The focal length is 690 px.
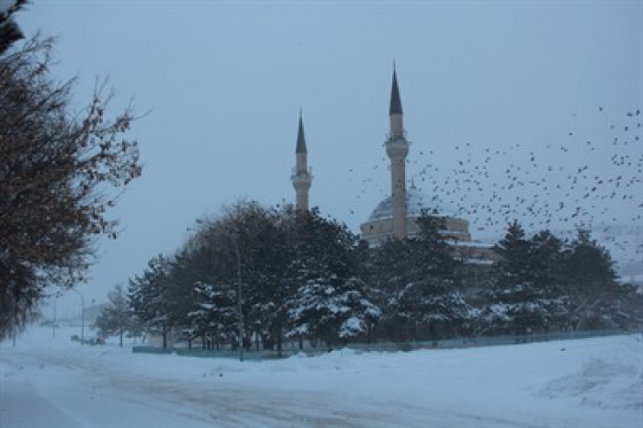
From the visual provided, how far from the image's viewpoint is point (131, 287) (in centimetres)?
7644

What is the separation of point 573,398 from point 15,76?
496 inches

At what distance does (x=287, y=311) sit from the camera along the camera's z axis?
44.0 metres

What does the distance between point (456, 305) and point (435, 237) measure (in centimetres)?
506

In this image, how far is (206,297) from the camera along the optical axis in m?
49.9

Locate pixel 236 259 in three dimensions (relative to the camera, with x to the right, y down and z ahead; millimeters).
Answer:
(-6057, 3241, 49125)

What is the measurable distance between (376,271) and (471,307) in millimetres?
7612

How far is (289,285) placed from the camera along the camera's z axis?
4534 cm

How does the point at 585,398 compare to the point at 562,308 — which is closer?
the point at 585,398

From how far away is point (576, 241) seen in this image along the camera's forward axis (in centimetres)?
6119

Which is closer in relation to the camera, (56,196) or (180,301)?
(56,196)

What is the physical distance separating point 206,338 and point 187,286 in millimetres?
8715

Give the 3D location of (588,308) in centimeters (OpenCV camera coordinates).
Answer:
(2065, 729, 5334)

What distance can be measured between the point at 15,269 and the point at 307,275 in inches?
1124

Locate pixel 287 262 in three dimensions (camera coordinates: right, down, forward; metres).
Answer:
(-2.33, 3.27, 46.69)

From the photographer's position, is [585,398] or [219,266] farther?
[219,266]

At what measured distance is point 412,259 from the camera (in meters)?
47.7

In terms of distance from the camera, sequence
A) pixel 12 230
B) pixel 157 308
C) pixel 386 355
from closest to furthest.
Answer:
pixel 12 230, pixel 386 355, pixel 157 308

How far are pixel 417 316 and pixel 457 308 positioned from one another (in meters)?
2.82

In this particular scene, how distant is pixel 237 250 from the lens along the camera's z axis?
38969 mm

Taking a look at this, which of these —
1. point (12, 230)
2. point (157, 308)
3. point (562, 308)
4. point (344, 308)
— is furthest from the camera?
point (157, 308)

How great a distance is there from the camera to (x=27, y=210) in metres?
12.0

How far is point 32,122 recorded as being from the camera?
12.8 meters
